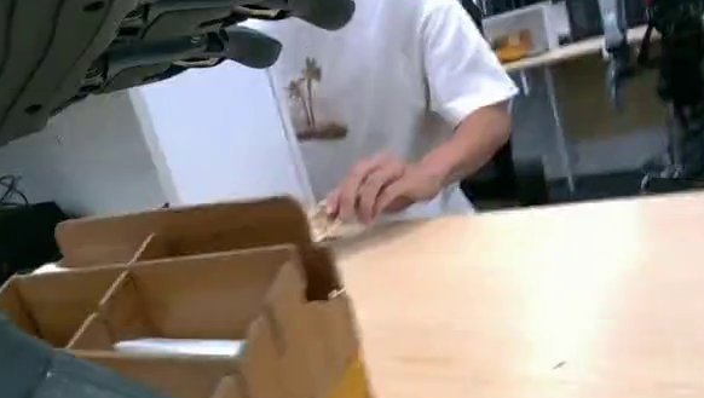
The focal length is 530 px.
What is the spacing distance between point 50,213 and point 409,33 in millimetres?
560

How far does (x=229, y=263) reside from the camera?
0.759 feet

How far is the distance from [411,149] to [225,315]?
544 mm

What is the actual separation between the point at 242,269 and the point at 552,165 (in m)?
2.734

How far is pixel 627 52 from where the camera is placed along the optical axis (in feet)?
6.335

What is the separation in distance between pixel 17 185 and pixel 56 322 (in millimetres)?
564

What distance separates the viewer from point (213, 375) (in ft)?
0.617

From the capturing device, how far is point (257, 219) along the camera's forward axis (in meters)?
0.251

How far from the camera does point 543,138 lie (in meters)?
2.722

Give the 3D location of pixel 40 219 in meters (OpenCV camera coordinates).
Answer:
(-0.433, 0.029, 0.710)

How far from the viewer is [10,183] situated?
2.420ft

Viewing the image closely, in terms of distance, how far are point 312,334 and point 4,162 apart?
704 millimetres

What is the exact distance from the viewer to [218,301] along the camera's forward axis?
0.789 ft

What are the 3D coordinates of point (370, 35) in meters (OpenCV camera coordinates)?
(0.025, -0.220, 0.710)

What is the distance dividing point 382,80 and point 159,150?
0.361 meters

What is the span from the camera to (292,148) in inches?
23.64

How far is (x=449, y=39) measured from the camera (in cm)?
70.6

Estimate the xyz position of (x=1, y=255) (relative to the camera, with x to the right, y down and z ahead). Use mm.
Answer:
(-454, 74, 658)
